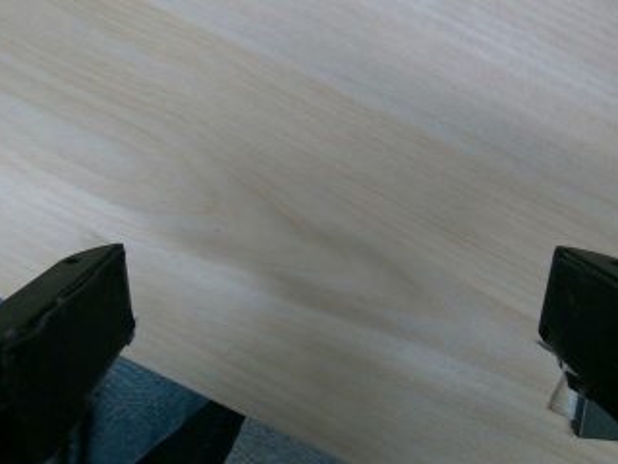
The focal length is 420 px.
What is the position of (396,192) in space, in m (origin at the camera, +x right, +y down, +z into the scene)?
(0.027, -0.012, 0.130)

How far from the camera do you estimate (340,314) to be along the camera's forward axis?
0.136 meters

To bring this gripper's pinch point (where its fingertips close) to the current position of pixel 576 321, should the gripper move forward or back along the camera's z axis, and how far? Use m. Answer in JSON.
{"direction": "back", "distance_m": 0.032}

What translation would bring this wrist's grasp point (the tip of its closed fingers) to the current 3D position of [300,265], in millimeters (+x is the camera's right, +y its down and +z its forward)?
(-8, 4, 22)

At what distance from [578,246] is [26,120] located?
0.178 metres

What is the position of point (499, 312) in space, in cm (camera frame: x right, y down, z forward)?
(6.0, 2.5, 13.4)

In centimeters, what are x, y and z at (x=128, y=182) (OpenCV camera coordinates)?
(-5.8, -1.6, 13.3)

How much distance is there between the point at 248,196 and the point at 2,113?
8.4cm

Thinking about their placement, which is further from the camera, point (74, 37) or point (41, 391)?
point (74, 37)

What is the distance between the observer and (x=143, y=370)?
181mm

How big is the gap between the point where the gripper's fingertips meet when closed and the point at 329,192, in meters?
0.026

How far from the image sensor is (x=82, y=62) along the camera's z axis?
128 mm

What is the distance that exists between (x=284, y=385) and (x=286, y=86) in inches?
3.80

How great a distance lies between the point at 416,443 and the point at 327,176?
0.094m

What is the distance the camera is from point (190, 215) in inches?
5.26

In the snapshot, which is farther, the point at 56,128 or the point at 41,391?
the point at 56,128

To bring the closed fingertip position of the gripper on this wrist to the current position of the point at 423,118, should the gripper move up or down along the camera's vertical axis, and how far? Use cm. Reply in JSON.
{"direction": "up", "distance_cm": 4.0}

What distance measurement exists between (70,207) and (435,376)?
0.131 meters

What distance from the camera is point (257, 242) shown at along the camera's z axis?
0.439 ft

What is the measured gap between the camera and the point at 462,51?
124mm

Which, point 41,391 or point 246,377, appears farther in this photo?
point 246,377

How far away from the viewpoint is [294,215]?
13.2 centimetres

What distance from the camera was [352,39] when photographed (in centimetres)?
12.5

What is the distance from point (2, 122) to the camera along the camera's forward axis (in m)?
0.132

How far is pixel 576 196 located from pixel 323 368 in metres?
0.095
